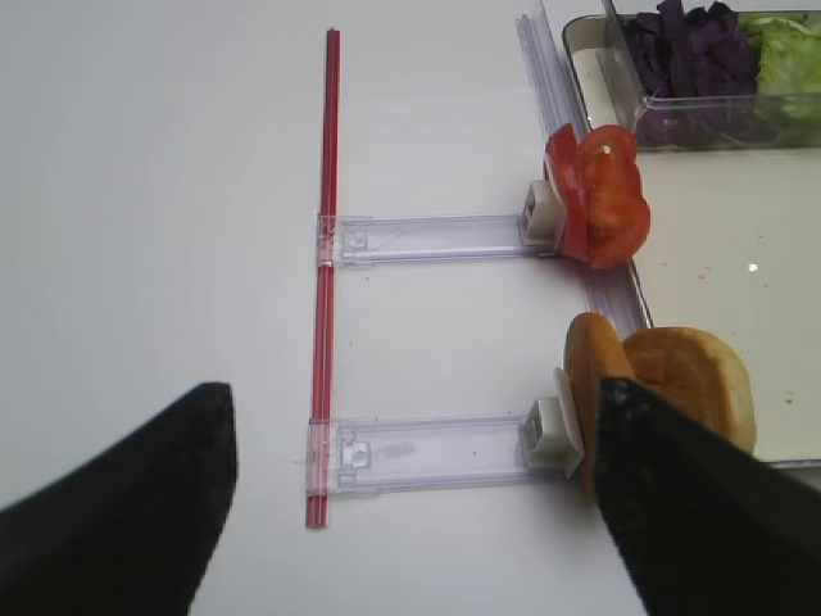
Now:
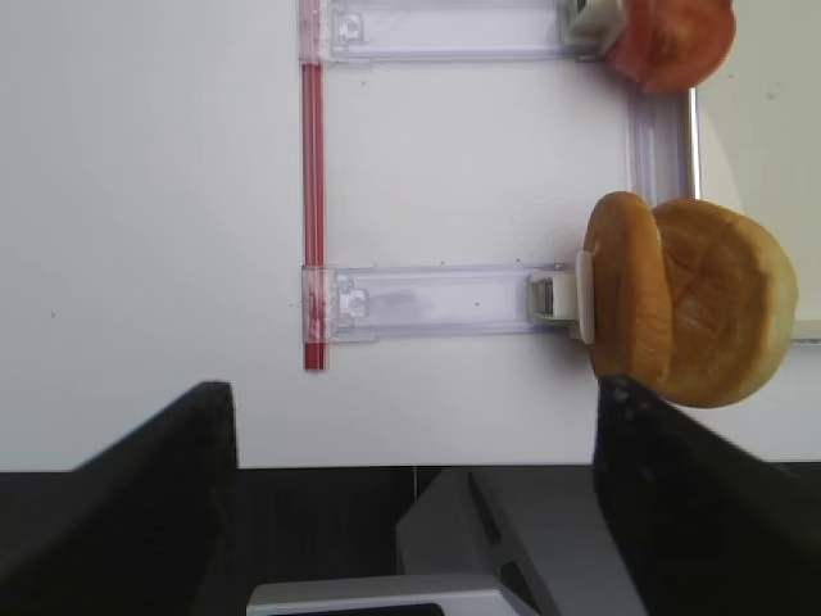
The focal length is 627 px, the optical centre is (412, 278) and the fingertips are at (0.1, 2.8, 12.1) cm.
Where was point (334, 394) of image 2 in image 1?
[333, 552]
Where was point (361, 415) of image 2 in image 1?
[361, 575]
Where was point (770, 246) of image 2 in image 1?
[713, 340]
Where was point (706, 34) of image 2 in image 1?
[630, 217]
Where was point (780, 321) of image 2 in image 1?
[739, 397]
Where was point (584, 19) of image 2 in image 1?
[536, 222]
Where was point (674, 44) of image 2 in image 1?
[607, 229]
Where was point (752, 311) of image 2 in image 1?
[714, 396]
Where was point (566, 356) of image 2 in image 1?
[568, 504]
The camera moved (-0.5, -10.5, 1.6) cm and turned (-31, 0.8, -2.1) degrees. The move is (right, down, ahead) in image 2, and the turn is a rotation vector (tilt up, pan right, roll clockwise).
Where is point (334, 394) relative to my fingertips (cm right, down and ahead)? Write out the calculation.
Same point in image 1: (333, 552)
Lens distortion: small
Corrected for the turn = (333, 552) rotated by (31, -0.8, 2.1) degrees = (327, 194)
Disparity in y = 194 − 394 = -200 px
Pixels from centre = 194 − 278 = -84 px
Depth = (focal length × move down − pixels from centre × move ahead) ÷ disparity = (627 × (-10.5) − (-84) × 1.6) ÷ (-200) = (-6583.5 − (-134.4)) ÷ (-200) = -6449.1 ÷ (-200) = 32.2 cm
Right of the camera = (x − centre x) × depth ÷ focal length = (334 − 412) × 32.2 ÷ 627 = -4.0 cm
Down from the camera = (y − centre y) × depth ÷ focal length = (394 − 278) × 32.2 ÷ 627 = 6.0 cm
Offset = (right, down, depth) − fingertips = (-4.0, 6.0, 32.2) − (0.1, 2.8, 12.1) = (-4.1, 3.2, 20.1) cm
Would the fingertips close on that exact spot? no
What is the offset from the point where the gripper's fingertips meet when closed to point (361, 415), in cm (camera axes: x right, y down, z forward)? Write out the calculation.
Same point in image 1: (361, 575)
Lens distortion: small
Corrected for the turn = (361, 575) rotated by (31, -0.8, 2.1) degrees = (353, 214)
Disparity in y = 214 − 415 = -201 px
Pixels from centre = 214 − 278 = -64 px
Depth = (focal length × move down − pixels from centre × move ahead) ÷ disparity = (627 × (-10.5) − (-64) × 1.6) ÷ (-201) = (-6583.5 − (-102.4)) ÷ (-201) = -6481.1 ÷ (-201) = 32.2 cm
Right of the camera = (x − centre x) × depth ÷ focal length = (361 − 412) × 32.2 ÷ 627 = -2.6 cm
Down from the camera = (y − centre y) × depth ÷ focal length = (415 − 278) × 32.2 ÷ 627 = 7.0 cm
Offset = (right, down, depth) − fingertips = (-2.6, 7.0, 32.2) − (0.1, 2.8, 12.1) = (-2.7, 4.2, 20.1) cm
Would the fingertips close on that exact spot? no
